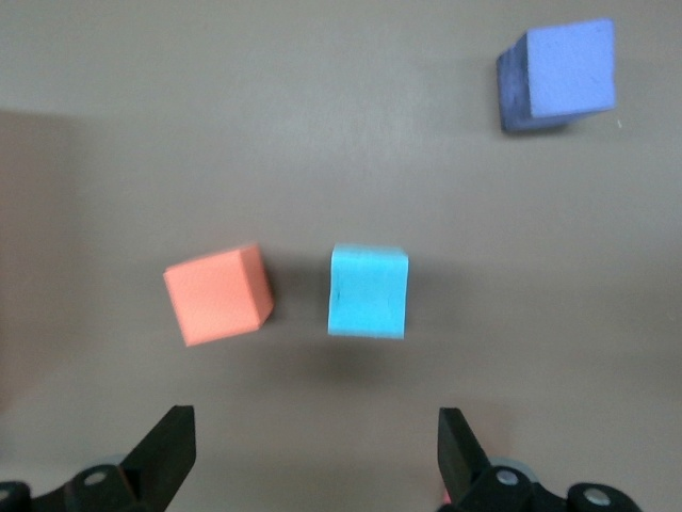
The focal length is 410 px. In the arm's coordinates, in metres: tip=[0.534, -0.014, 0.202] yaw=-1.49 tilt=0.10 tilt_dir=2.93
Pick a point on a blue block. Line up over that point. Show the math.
Blue block: pixel (368, 290)
Where the gripper would land: (336, 308)
Gap right in the image ≈ 0.024 m
Gap up in the image ≈ 0.013 m
Image right, in the arm's axes = (cos(yaw), sin(yaw)) = (cos(-1.49), sin(-1.49)) = (0.081, -0.997)
Image up, in the arm's axes = (-sin(yaw), cos(yaw)) = (0.997, 0.081)
Move = gap right × image right + gap up × image up = 0.024 × (0.081, -0.997) + 0.013 × (0.997, 0.081) = (0.015, -0.023) m
New position = tip + move = (0.534, -0.014) + (0.015, -0.023) = (0.549, -0.037) m
Distance to move = √(0.015² + (-0.023)²) = 0.027 m
Lined up before moving (within 0.02 m)? 0.027 ≥ 0.02, so no
